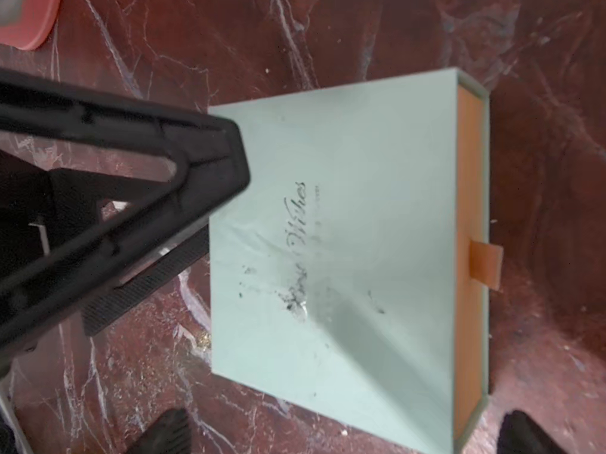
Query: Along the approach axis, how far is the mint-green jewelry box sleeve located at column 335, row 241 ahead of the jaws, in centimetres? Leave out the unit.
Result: 3.6
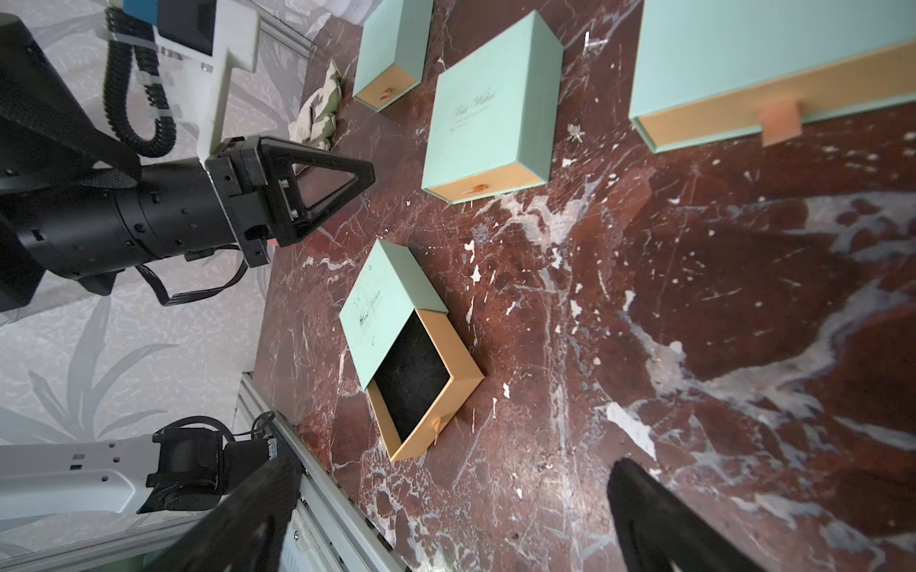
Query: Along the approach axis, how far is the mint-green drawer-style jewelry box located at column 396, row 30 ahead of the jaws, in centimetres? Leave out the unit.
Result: 33.9
